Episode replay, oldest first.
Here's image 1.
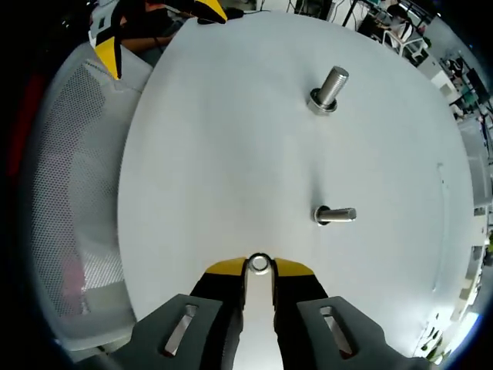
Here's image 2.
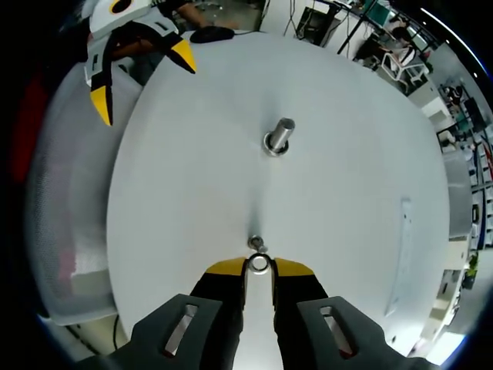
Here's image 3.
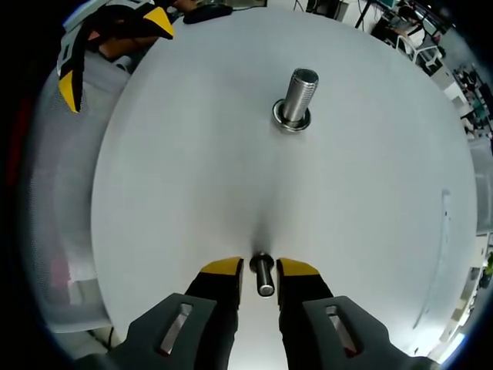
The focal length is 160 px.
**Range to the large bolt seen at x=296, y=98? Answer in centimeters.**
10.5 centimetres.

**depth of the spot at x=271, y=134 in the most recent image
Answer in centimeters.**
15.1 centimetres.

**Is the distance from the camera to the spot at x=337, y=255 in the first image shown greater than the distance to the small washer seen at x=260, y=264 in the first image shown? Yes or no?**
Yes.

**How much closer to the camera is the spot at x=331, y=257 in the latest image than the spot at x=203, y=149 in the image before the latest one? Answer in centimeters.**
8.6 centimetres.

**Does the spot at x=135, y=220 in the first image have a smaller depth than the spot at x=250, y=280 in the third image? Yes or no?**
No.

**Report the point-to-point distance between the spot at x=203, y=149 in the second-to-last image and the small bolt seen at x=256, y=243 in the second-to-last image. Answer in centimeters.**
14.7 centimetres.

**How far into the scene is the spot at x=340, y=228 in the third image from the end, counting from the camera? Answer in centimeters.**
15.3 centimetres.

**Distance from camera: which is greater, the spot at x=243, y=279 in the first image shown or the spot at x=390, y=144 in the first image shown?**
The spot at x=390, y=144 in the first image shown.

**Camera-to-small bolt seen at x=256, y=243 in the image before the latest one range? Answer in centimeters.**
19.3 centimetres.

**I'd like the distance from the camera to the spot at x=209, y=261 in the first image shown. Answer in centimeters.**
14.7 centimetres.

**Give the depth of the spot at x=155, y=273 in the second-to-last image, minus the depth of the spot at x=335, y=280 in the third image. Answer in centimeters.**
4.9 centimetres.

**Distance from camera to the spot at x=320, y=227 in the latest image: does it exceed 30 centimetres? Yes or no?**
No.

